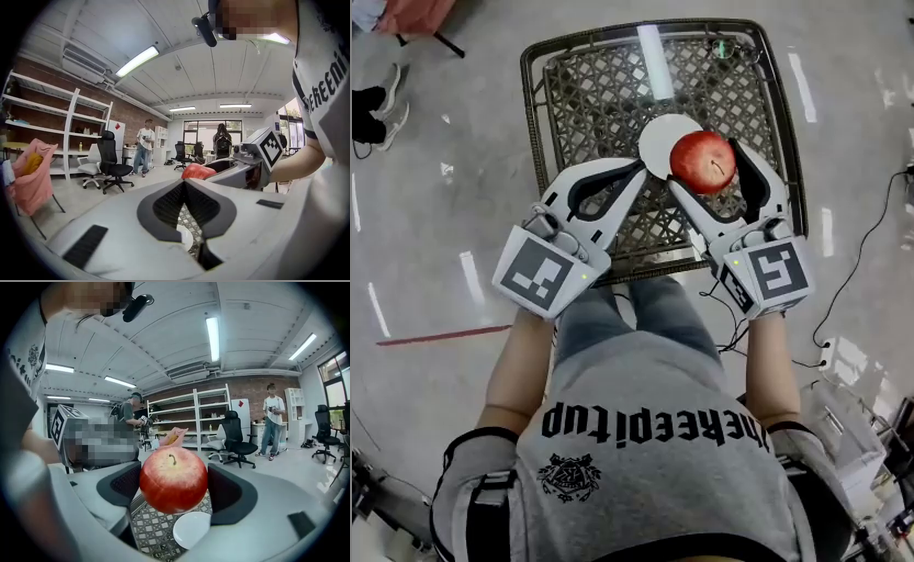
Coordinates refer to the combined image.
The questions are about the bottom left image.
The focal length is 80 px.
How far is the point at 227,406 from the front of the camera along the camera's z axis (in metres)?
2.15

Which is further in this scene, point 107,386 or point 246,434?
point 107,386

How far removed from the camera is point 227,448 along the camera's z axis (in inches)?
51.99

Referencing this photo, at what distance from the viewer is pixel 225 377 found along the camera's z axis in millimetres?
2311

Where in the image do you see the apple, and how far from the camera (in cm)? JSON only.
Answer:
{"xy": [174, 480], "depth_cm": 5.9}

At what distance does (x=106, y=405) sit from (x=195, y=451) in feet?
18.42

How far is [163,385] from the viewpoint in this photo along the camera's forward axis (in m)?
3.32

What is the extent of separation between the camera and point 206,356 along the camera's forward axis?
178.1cm

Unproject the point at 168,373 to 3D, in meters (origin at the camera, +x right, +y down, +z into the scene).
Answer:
(-0.239, -1.533, 2.406)

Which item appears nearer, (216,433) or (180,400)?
(216,433)

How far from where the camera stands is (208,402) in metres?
2.58

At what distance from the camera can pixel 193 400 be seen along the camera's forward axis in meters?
2.76

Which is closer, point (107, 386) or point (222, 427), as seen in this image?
point (222, 427)

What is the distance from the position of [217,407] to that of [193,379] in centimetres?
122.9

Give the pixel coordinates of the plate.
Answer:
(193,529)

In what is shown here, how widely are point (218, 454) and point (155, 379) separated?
10.039 feet

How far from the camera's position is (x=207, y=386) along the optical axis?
2580 mm

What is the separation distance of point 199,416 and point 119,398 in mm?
4306

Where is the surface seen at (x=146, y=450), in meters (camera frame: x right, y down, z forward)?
(-0.999, 1.006, 2.631)
